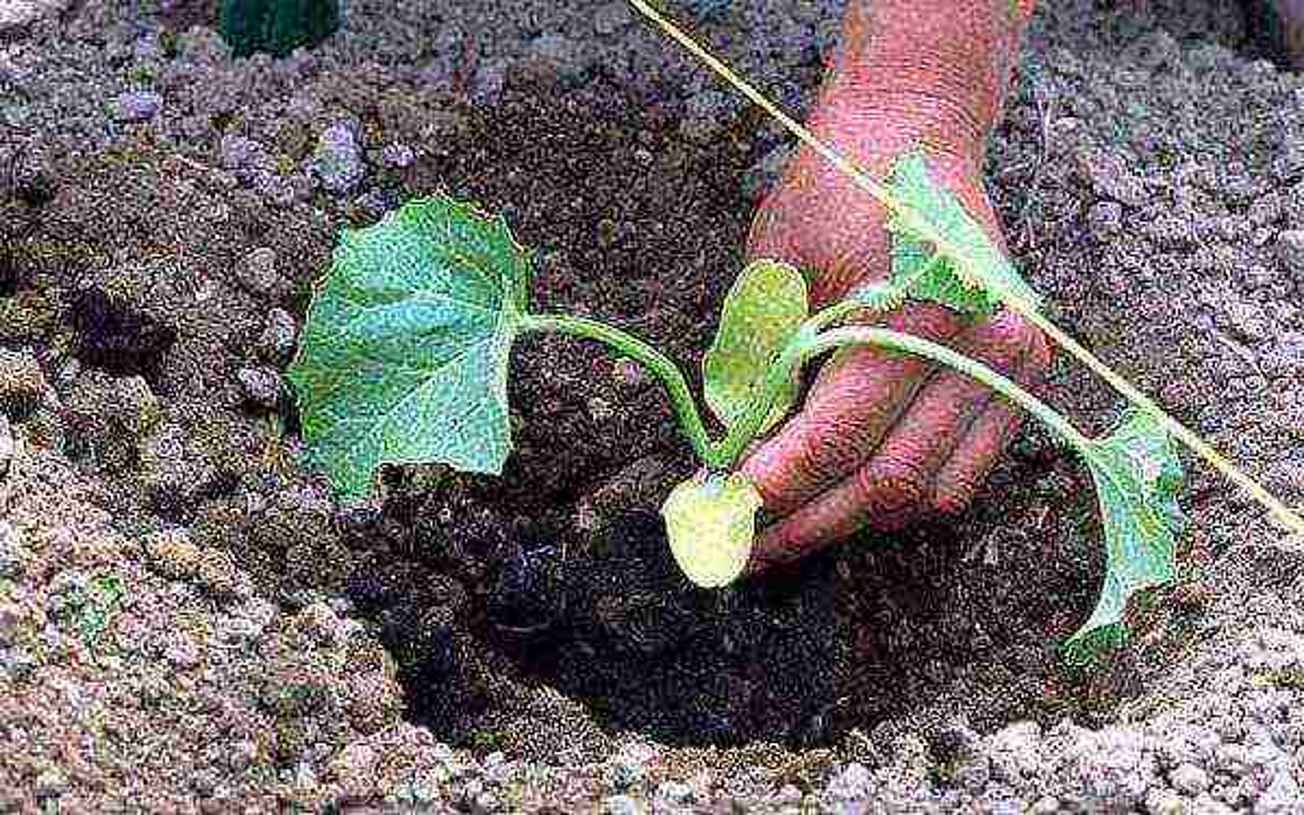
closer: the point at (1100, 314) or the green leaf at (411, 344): green leaf at (411, 344)
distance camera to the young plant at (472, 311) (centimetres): 92.4
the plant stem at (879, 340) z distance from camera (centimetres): 91.0
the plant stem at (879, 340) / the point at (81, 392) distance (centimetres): 27.2
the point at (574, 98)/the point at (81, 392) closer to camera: point at (81, 392)
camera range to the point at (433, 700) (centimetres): 96.5
